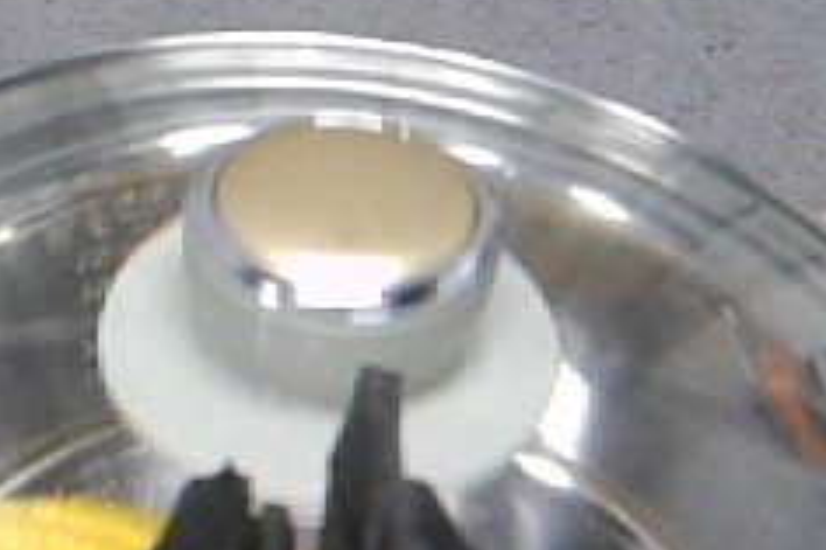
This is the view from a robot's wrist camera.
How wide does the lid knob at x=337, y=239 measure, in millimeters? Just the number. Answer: 42
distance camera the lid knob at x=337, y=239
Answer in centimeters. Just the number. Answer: 23.5
